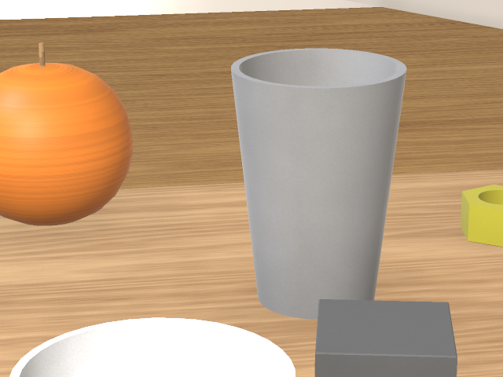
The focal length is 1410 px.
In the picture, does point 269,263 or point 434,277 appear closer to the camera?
point 269,263

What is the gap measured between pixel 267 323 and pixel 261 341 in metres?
0.073

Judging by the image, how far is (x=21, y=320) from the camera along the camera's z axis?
53.4cm

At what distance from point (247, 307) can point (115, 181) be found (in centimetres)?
10.8

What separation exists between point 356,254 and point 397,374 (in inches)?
4.82

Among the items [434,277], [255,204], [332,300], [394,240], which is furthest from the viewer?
[394,240]

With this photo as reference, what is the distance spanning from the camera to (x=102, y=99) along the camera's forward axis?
2.016 feet

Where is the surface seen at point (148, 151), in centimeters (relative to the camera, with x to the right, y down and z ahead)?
(-23.2, -8.3, 318.4)

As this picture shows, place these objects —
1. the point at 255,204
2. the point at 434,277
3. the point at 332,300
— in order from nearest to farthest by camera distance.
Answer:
the point at 332,300
the point at 255,204
the point at 434,277

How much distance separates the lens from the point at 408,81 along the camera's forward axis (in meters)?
3.815

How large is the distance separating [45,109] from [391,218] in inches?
6.49

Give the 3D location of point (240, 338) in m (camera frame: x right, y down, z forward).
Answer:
(-0.003, 0.049, 0.463)

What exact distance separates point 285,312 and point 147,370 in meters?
0.083

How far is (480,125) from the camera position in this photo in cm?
338.8

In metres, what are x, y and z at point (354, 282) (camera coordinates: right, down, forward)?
(0.039, 0.035, 0.532)

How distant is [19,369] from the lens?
437 millimetres

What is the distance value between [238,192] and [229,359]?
223 mm

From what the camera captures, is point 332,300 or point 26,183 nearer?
point 332,300

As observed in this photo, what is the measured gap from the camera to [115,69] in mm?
3962

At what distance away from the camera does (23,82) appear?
0.607 meters

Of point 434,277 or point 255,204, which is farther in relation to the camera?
point 434,277

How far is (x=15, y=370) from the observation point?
43.7cm

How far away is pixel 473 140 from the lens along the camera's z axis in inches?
128.56
